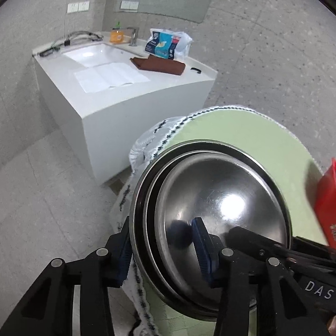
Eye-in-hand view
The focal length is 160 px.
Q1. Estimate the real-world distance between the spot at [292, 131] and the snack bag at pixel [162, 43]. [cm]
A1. 65.4 cm

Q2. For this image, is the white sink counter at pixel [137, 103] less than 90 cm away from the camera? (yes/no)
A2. yes

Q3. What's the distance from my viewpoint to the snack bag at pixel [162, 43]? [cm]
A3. 56.4 cm

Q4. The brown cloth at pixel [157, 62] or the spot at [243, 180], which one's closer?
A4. the spot at [243, 180]

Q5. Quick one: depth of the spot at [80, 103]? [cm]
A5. 32.5 cm

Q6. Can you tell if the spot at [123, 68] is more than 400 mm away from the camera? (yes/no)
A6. yes

